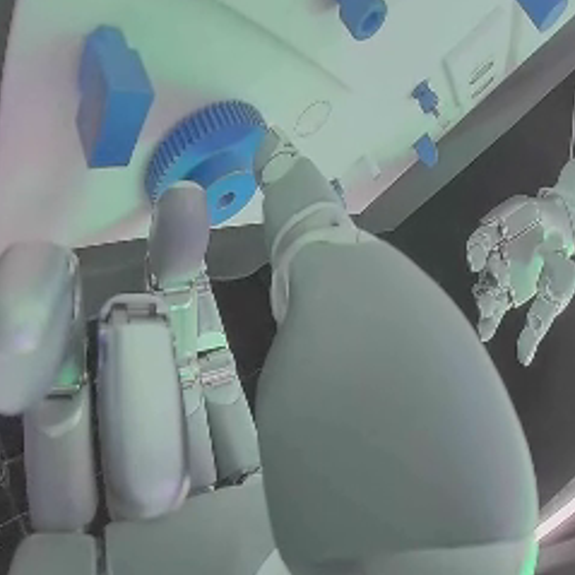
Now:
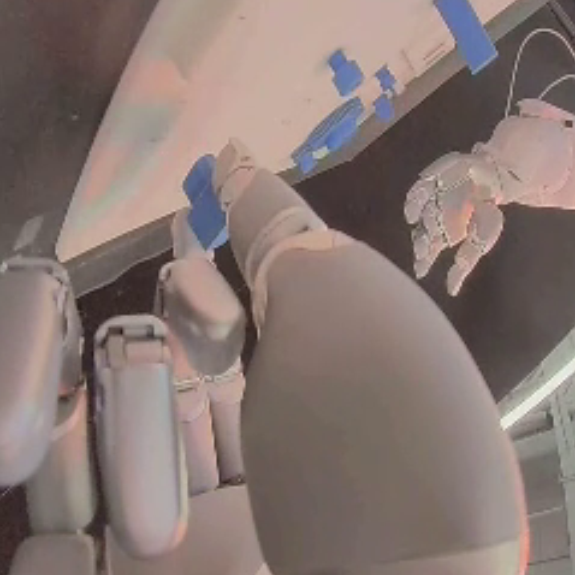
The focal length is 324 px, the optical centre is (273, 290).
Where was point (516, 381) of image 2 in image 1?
[566, 478]
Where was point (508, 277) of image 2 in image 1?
[562, 361]
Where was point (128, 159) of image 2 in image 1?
[55, 120]
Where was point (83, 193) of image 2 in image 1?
[3, 163]
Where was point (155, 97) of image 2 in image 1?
[67, 10]
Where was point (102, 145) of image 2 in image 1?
[9, 84]
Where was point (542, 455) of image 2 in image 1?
out of view
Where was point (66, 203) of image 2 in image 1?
out of view
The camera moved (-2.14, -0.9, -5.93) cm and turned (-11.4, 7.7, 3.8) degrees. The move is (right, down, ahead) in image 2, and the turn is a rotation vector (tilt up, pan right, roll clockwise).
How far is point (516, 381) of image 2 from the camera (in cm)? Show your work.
Match in image 1: (566, 478)
Lens distortion: too large to triangulate
Estimated depth ≈ 108.3 cm
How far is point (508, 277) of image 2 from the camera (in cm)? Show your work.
Match in image 1: (562, 361)
Lens distortion: too large to triangulate
Estimated depth ≈ 95.0 cm
